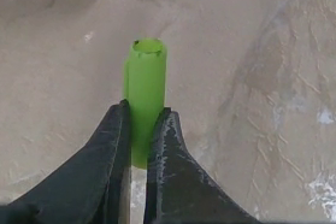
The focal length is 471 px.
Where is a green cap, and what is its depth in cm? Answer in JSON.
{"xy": [145, 82], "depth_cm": 13.5}
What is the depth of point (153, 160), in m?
0.108
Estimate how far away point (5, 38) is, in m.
0.311
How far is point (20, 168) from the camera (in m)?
0.267
